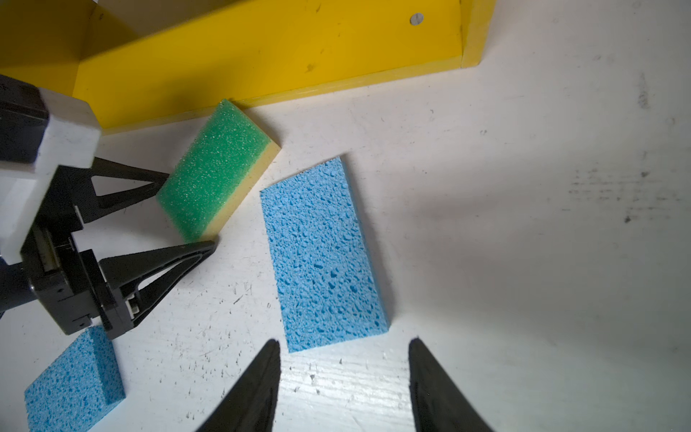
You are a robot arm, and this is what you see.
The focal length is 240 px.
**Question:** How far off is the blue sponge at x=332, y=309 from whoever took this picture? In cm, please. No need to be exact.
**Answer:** 17

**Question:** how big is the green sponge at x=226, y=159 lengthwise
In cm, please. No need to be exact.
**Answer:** 12

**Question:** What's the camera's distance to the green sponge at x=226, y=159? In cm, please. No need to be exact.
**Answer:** 22

